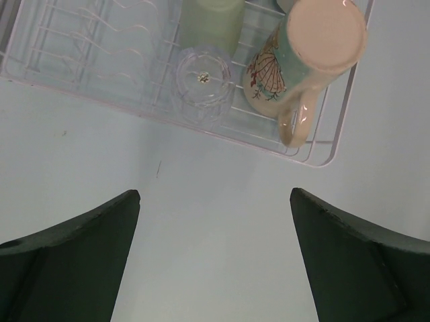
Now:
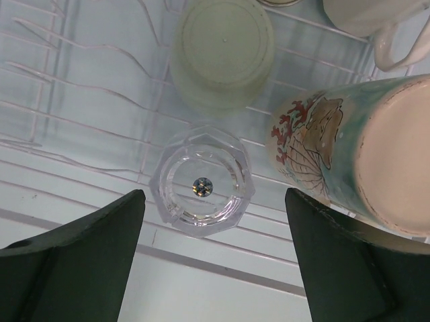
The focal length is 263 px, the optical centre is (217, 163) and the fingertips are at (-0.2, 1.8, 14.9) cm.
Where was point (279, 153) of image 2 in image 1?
[251, 78]
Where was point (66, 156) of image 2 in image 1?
[96, 98]
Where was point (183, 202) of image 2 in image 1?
[191, 88]
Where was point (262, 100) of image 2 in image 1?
[240, 52]
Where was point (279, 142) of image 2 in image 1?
[252, 70]
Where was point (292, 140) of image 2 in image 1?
[259, 58]
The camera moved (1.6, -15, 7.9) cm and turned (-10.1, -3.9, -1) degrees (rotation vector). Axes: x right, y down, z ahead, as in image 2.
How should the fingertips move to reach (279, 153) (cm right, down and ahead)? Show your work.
Match in image 1: (251, 78)
Lens distortion: small
Corrected for the turn = (251, 78) rotated by (10.1, 3.9, 1) degrees = (275, 23)
Shift in y = 23 - 153 = -130 px
Pixels from centre = 23 - 163 = -140 px
Depth = (focal length * move down - pixels from centre * move ahead) / shift = (263 * (-15) - (-140) * 7.9) / (-130) = (-3945 - (-1106)) / (-130) = -2839 / (-130) = 21.8 cm
Right of the camera = (x - centre x) * depth / focal length = (279 - 217) * 21.8 / 263 = 5.1 cm
Down from the camera = (y - centre y) * depth / focal length = (153 - 163) * 21.8 / 263 = -0.8 cm
From the fingertips = (right, down, depth) - fingertips = (5.1, -0.8, 21.8) - (-0.2, 1.8, 14.9) = (5.3, -2.6, 6.9) cm
Would closing now pinch that exact spot? no
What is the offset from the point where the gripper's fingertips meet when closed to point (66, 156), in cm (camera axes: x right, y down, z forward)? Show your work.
Match in image 1: (96, 98)
Lens distortion: small
Corrected for the turn = (96, 98) rotated by (10.1, 3.9, 1) degrees = (112, 47)
Shift in y = 47 - 156 = -109 px
Pixels from centre = 47 - 163 = -116 px
Depth = (focal length * move down - pixels from centre * move ahead) / shift = (263 * (-15) - (-116) * 7.9) / (-109) = (-3945 - (-916.4)) / (-109) = -3028.6 / (-109) = 27.8 cm
Right of the camera = (x - centre x) * depth / focal length = (66 - 217) * 27.8 / 263 = -16.0 cm
Down from the camera = (y - centre y) * depth / focal length = (156 - 163) * 27.8 / 263 = -0.7 cm
From the fingertips = (right, down, depth) - fingertips = (-16.0, -0.7, 27.8) - (-0.2, 1.8, 14.9) = (-15.8, -2.5, 12.9) cm
Would closing now pinch that exact spot? no
